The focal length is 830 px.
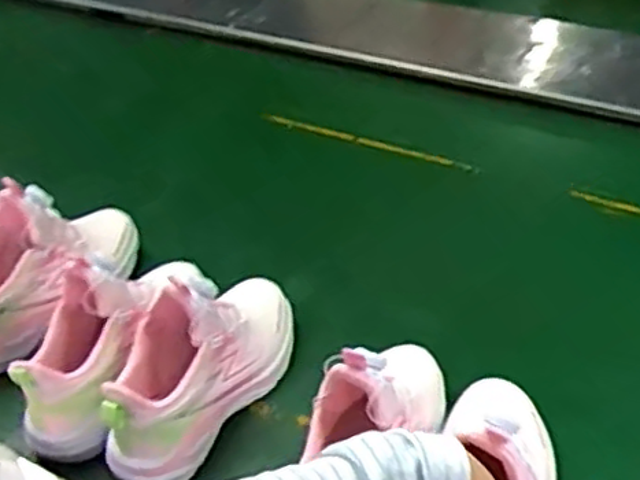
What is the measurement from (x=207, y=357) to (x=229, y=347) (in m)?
0.034

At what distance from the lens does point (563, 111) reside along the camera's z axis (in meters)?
1.141

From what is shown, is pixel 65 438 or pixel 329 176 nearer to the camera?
pixel 65 438

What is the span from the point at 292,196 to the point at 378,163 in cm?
18.5

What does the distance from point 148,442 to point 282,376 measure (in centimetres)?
15.8

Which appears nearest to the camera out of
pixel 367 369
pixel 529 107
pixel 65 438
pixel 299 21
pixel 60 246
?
pixel 367 369

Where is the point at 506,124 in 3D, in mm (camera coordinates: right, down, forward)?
(261, -162, 1172)

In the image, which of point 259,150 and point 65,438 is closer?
point 65,438

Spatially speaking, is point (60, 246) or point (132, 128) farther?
point (132, 128)

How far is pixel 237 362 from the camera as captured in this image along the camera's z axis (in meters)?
0.733

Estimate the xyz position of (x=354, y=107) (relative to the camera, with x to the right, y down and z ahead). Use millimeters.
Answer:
(53, -206, 1297)

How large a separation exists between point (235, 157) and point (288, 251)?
8.18 inches

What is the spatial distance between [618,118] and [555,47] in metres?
0.296

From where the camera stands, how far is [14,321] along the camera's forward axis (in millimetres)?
797

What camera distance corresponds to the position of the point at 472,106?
3.999 ft

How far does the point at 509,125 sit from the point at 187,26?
24.93 inches

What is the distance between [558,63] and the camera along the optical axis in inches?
54.31

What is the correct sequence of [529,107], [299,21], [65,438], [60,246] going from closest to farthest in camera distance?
1. [65,438]
2. [60,246]
3. [529,107]
4. [299,21]

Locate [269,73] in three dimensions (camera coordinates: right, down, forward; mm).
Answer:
(-83, -273, 1362)

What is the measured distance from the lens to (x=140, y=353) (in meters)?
0.724

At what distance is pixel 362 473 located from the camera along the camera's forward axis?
1.577 ft

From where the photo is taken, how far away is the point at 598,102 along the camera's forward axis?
111.8cm

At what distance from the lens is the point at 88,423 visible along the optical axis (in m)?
0.693
